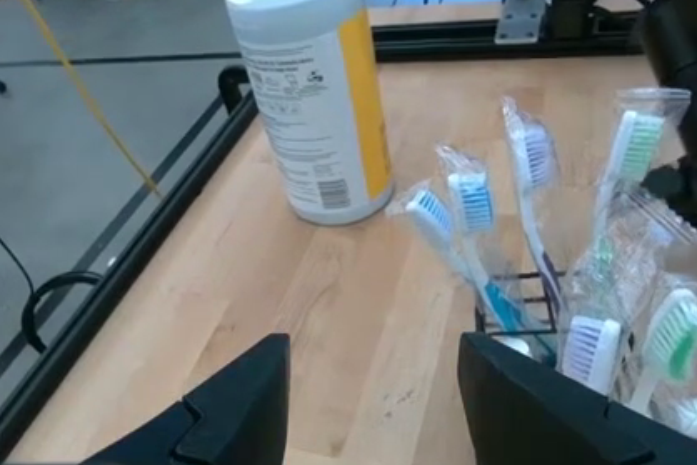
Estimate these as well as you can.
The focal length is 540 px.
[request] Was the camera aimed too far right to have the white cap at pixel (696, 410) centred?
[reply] no
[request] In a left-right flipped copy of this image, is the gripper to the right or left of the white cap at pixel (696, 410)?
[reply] right
